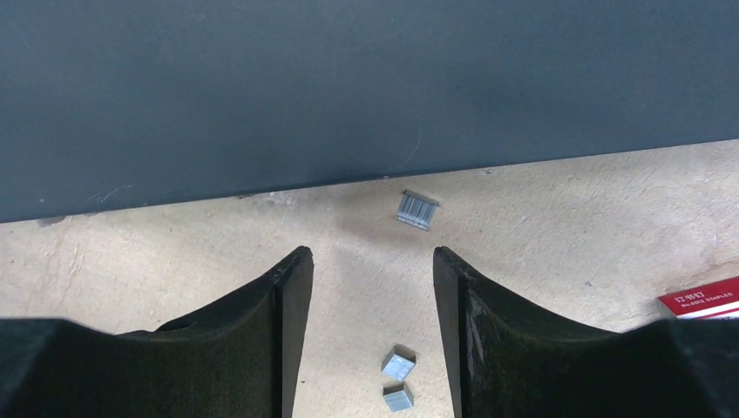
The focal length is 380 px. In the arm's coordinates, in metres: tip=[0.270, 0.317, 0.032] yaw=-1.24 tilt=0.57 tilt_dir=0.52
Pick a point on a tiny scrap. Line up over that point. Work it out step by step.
Tiny scrap: pixel (416, 208)
Going straight down, the gripper lands at: (379, 232)
Gap right in the image: about 0.017 m
Gap up in the image: about 0.012 m
Image right, in the arm's axes = (cos(yaw), sin(yaw)) = (cos(-1.24), sin(-1.24)) = (0.325, -0.946)
Image up, in the arm's axes = (-sin(yaw), cos(yaw)) = (0.946, 0.325)
Move = gap right * image right + gap up * image up = 0.017 * (0.325, -0.946) + 0.012 * (0.946, 0.325) = (0.017, -0.012) m
Goal = tip + move = (0.270, 0.317) + (0.017, -0.012) = (0.287, 0.305) m
Distance to move = sqrt(0.017^2 + (-0.012)^2) = 0.021 m
Already lined up (within 0.02 m)? 0.021 >= 0.02, so no
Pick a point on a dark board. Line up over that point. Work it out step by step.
Dark board: pixel (183, 100)
Going straight down, the gripper lands at: (379, 232)
Gap right in the image: about -0.053 m
Gap up in the image: about 0.059 m
Image right, in the arm's axes = (cos(yaw), sin(yaw)) = (cos(-1.24), sin(-1.24)) = (0.325, -0.946)
Image up, in the arm's axes = (-sin(yaw), cos(yaw)) = (0.946, 0.325)
Move = gap right * image right + gap up * image up = -0.053 * (0.325, -0.946) + 0.059 * (0.946, 0.325) = (0.039, 0.069) m
Goal = tip + move = (0.270, 0.317) + (0.039, 0.069) = (0.309, 0.386) m
Distance to move = sqrt(0.039^2 + 0.069^2) = 0.079 m
Already lined up (within 0.02 m)? 0.079 >= 0.02, so no
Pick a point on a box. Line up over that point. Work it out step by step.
Box: pixel (704, 302)
Going straight down, the gripper lands at: (379, 232)
Gap right in the image: about 0.137 m
Gap up in the image: about -0.023 m
Image right, in the arm's axes = (cos(yaw), sin(yaw)) = (cos(-1.24), sin(-1.24)) = (0.325, -0.946)
Image up, in the arm's axes = (-sin(yaw), cos(yaw)) = (0.946, 0.325)
Move = gap right * image right + gap up * image up = 0.137 * (0.325, -0.946) + (-0.023) * (0.946, 0.325) = (0.023, -0.137) m
Goal = tip + move = (0.270, 0.317) + (0.023, -0.137) = (0.293, 0.180) m
Distance to move = sqrt(0.023^2 + (-0.137)^2) = 0.139 m
Already lined up (within 0.02 m)? 0.139 >= 0.02, so no
